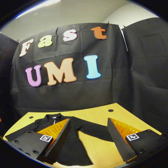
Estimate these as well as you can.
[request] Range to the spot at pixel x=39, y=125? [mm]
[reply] 438 mm
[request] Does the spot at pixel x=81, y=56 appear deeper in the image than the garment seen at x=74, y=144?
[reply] Yes
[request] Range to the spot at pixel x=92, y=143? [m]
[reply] 0.267 m
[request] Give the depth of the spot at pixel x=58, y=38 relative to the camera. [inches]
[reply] 29.4 in
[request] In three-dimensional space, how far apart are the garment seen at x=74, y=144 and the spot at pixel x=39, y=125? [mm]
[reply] 351 mm
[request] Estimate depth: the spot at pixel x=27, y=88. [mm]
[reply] 791 mm
